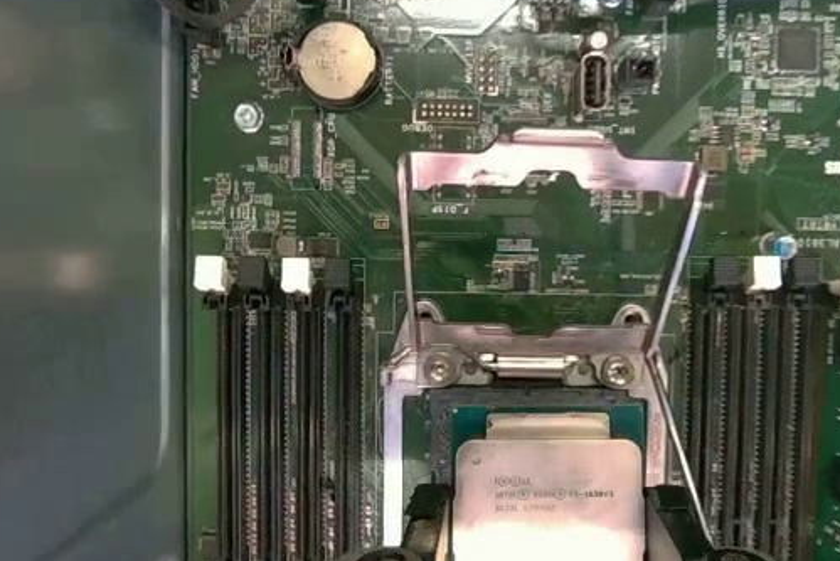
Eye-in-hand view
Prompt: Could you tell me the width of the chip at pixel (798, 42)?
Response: Best guess: 1.2 centimetres.

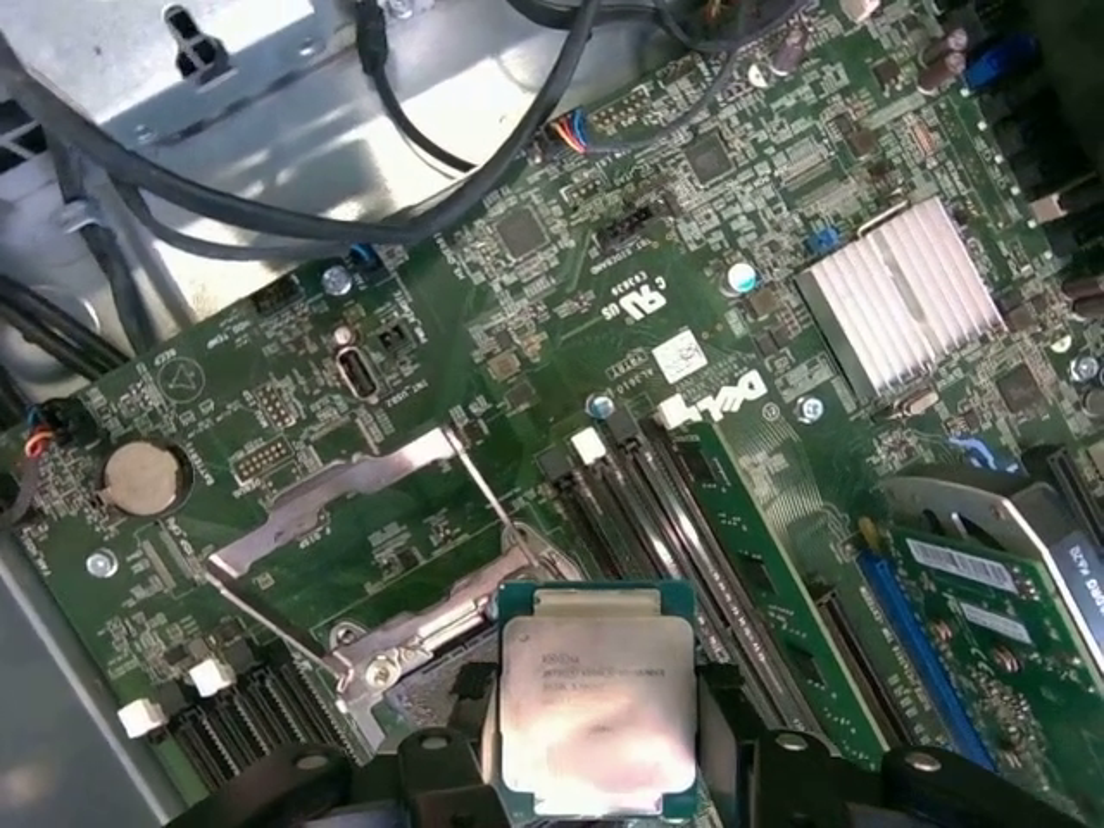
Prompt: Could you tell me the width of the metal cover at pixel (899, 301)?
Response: Best guess: 4.6 centimetres.

